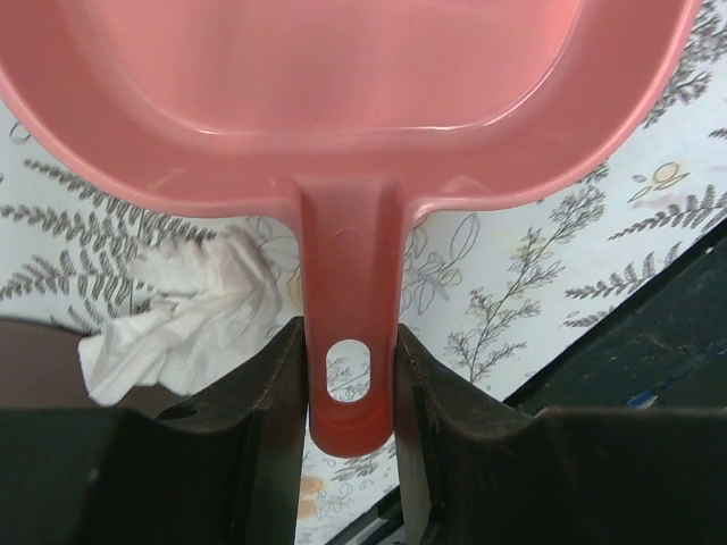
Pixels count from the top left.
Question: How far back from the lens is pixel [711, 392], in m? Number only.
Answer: 0.240

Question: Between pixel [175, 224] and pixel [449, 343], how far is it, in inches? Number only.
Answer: 4.8

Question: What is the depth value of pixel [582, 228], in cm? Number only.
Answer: 15.8

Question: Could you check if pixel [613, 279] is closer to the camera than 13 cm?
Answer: no

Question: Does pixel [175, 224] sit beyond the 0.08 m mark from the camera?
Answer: yes

